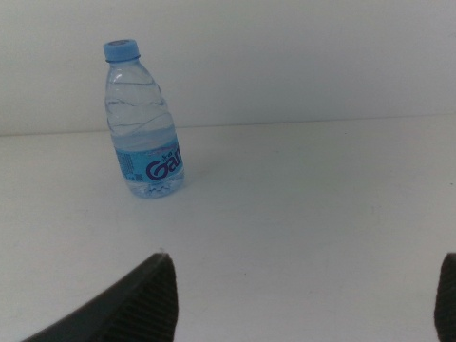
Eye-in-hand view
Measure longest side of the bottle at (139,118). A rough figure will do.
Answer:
17 cm or so.
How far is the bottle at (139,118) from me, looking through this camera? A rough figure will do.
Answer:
44 cm, roughly.
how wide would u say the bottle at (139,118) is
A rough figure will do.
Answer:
The bottle at (139,118): about 6 cm.
